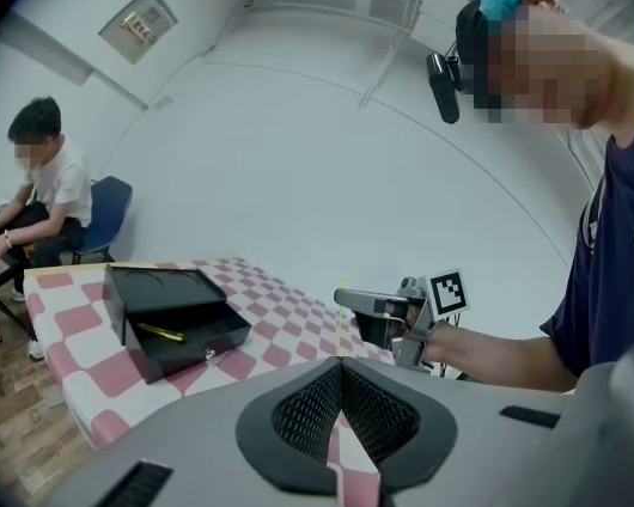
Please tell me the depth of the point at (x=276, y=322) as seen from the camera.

58.6 cm

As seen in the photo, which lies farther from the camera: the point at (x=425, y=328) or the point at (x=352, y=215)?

The point at (x=352, y=215)

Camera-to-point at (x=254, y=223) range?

109.5 cm

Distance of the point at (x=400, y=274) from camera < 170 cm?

Yes

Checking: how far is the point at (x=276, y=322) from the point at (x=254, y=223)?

70.5 cm

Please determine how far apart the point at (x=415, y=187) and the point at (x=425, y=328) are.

105.0 cm

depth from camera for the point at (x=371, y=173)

101.4 cm

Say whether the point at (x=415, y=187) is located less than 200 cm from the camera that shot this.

Yes

